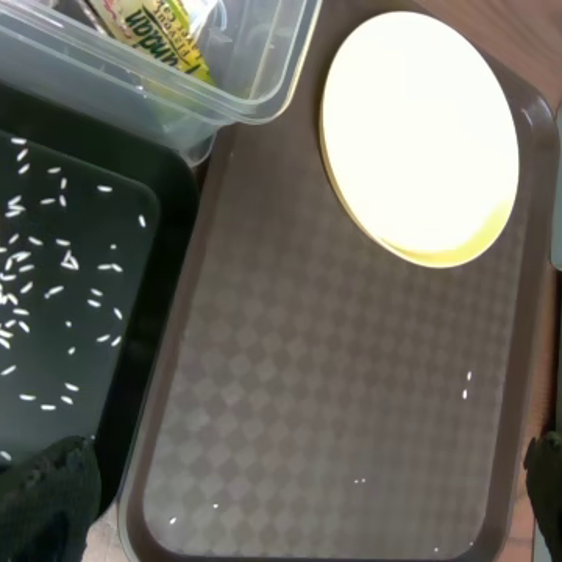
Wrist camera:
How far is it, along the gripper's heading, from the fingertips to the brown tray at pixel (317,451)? 17.6 centimetres
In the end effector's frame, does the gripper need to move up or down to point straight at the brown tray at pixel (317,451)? down
